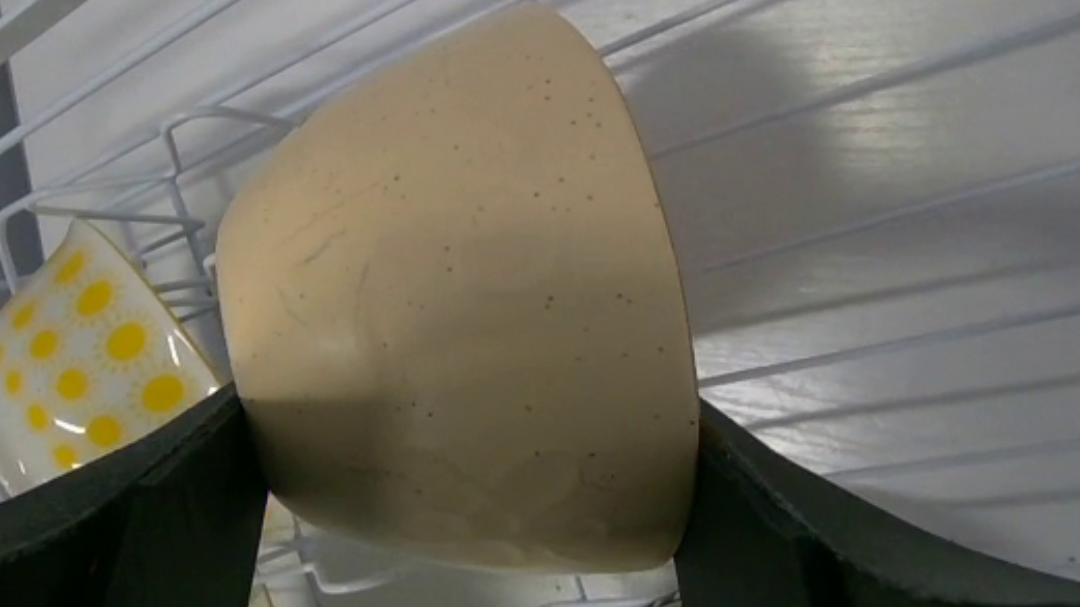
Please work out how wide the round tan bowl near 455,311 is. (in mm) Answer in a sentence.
Width-wise, the round tan bowl near 455,311 comes in at 69 millimeters.
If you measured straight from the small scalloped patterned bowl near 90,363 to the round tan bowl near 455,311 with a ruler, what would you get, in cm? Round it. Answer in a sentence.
The 3D distance between the small scalloped patterned bowl near 90,363 and the round tan bowl near 455,311 comes to 14 centimeters.
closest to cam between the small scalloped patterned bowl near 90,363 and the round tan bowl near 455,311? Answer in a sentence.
Of the small scalloped patterned bowl near 90,363 and the round tan bowl near 455,311, the lower depth value goes to the round tan bowl.
